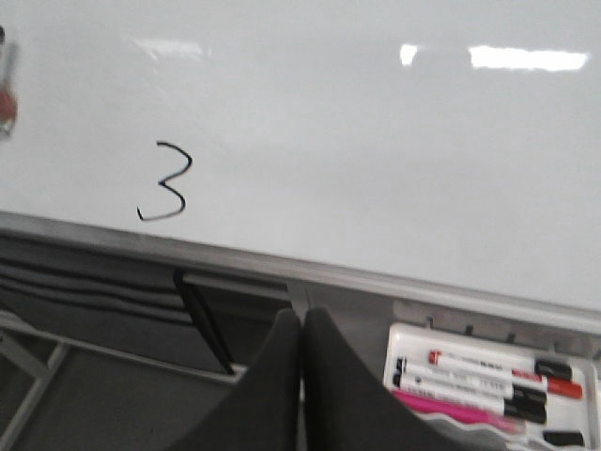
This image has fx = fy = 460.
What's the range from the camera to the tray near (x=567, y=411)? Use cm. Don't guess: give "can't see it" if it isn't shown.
45.0 centimetres

